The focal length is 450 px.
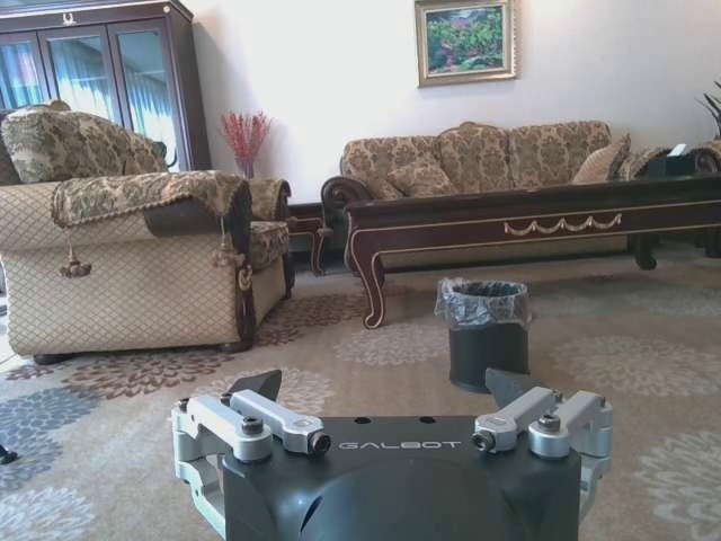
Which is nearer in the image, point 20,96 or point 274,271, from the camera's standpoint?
point 274,271

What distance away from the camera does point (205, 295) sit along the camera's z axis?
159.9 centimetres

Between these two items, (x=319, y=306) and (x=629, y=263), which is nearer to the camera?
(x=319, y=306)

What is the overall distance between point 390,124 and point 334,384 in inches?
112.54

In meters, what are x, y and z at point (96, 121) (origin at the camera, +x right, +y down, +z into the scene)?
(-1.125, -0.655, 1.862)

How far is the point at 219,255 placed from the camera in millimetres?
1446

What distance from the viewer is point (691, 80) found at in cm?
355.1

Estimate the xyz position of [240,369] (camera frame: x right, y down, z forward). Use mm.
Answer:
(-413, 315, 1504)

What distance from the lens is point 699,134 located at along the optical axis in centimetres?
359.3

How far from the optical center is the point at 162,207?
1.41m

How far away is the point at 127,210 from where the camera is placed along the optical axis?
1.41 meters

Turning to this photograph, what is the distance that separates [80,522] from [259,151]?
331.8 cm

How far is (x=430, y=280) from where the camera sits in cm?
267.5

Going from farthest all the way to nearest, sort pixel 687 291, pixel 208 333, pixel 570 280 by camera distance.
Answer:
pixel 570 280 → pixel 687 291 → pixel 208 333

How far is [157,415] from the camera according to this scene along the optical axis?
121.1 centimetres

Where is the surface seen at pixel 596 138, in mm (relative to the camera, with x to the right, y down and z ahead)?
(1764, -1043, 3333)

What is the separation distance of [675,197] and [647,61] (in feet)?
8.41

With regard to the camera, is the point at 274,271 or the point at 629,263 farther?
the point at 629,263

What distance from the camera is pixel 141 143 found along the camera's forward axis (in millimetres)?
2204

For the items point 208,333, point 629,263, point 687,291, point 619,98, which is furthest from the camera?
point 619,98

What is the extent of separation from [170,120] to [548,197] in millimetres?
2876

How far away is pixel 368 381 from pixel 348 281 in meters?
1.56

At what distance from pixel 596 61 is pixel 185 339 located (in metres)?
3.73
